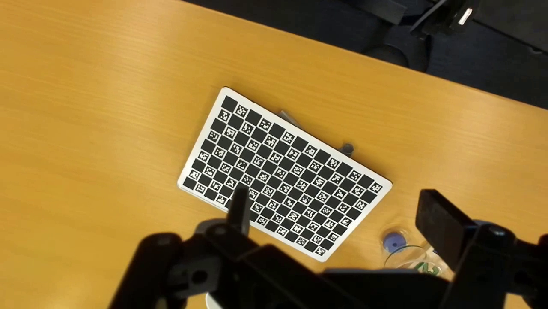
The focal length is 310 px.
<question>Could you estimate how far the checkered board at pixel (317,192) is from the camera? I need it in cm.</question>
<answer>51.5</answer>
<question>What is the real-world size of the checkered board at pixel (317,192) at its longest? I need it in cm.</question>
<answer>30.2</answer>
